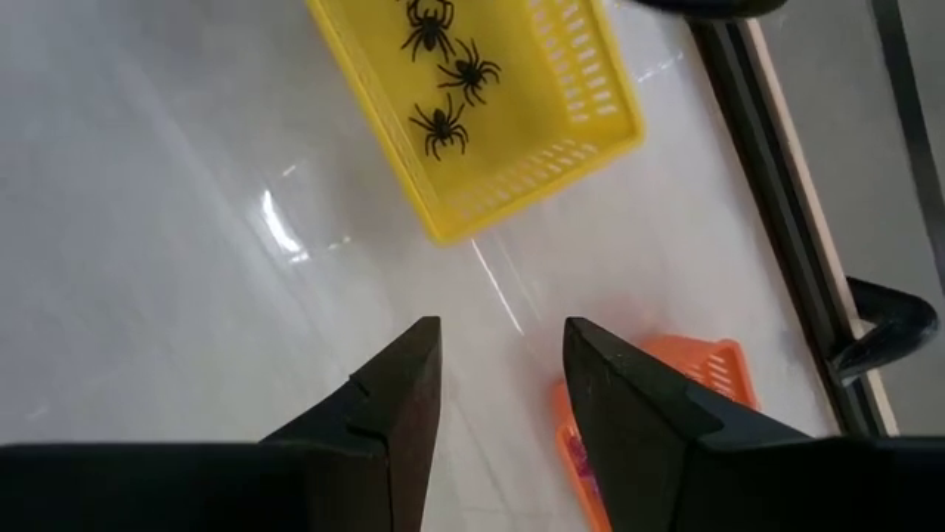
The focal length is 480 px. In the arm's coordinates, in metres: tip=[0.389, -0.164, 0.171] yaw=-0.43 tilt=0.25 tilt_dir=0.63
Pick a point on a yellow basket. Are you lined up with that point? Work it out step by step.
Yellow basket: at (555, 123)
Going straight down, the gripper lands at: (452, 253)
Error right in the picture ≈ 0.058 m
Error up in the picture ≈ 0.074 m
Picture right, in the arm's axes = (cos(yaw), sin(yaw)) = (cos(-0.43), sin(-0.43)) = (0.909, -0.417)
Picture up, in the arm's axes = (-sin(yaw), cos(yaw)) = (0.417, 0.909)
Move = error right × picture right + error up × picture up = 0.058 × (0.909, -0.417) + 0.074 × (0.417, 0.909) = (0.084, 0.043) m
Target = tip + move = (0.389, -0.164) + (0.084, 0.043) = (0.473, -0.121) m
Length of the move = √(0.084² + 0.043²) = 0.094 m
Lined up (within 0.02 m)? 0.094 ≥ 0.02, so no
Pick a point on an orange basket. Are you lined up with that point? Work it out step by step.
Orange basket: at (713, 362)
Going straight down, the gripper lands at: (452, 253)
Error right in the picture ≈ 0.153 m
Error up in the picture ≈ -0.064 m
Picture right, in the arm's axes = (cos(yaw), sin(yaw)) = (cos(-0.43), sin(-0.43)) = (0.909, -0.417)
Picture up, in the arm's axes = (-sin(yaw), cos(yaw)) = (0.417, 0.909)
Move = error right × picture right + error up × picture up = 0.153 × (0.909, -0.417) + (-0.064) × (0.417, 0.909) = (0.112, -0.122) m
Target = tip + move = (0.389, -0.164) + (0.112, -0.122) = (0.501, -0.286) m
Length of the move = √(0.112² + (-0.122)²) = 0.166 m
Lined up (within 0.02 m)? 0.166 ≥ 0.02, so no
